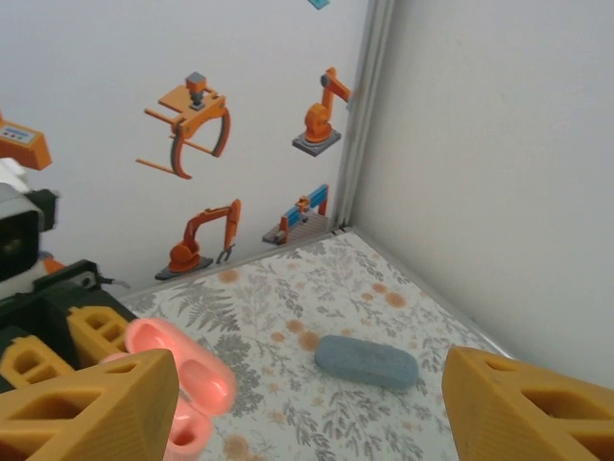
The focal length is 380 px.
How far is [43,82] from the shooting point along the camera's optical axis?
503 millimetres

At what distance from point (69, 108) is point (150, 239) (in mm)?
270

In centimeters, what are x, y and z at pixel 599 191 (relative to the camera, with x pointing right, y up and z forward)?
(41.4, 5.4, 53.2)

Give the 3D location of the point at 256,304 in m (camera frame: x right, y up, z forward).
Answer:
(-0.094, -0.138, 0.695)

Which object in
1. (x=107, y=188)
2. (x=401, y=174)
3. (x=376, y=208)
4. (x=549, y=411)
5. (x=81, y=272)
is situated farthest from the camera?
(x=376, y=208)

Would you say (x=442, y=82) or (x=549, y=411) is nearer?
(x=549, y=411)

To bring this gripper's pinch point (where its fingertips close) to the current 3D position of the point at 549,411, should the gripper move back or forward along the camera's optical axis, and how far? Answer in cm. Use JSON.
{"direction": "back", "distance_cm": 2.1}

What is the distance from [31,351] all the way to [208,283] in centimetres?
56.1

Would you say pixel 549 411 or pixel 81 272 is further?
pixel 81 272

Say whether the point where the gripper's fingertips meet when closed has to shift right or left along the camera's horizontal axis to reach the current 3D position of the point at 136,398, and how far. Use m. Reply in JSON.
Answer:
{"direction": "left", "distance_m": 0.035}

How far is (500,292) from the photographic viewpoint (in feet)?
2.293

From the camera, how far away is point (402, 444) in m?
0.511

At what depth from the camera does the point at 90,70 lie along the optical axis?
527 mm

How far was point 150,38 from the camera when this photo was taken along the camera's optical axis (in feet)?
1.792

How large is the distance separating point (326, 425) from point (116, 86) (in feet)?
1.886

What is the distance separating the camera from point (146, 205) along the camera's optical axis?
2.231 feet

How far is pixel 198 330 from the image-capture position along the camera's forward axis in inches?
24.86

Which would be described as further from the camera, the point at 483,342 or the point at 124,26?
the point at 483,342

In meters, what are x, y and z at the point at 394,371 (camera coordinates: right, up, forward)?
(0.131, -0.213, 0.568)

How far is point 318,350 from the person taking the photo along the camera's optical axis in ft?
1.937

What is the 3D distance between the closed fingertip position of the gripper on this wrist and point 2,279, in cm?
16.6

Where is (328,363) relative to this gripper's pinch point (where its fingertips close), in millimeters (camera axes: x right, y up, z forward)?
(31, -169, 479)

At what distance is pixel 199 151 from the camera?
0.683m

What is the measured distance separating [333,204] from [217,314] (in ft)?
1.406

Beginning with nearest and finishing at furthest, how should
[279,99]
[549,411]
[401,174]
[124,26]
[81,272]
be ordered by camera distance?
[549,411], [81,272], [124,26], [279,99], [401,174]

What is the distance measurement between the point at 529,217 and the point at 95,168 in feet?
2.333

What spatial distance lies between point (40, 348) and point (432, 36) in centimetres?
75.4
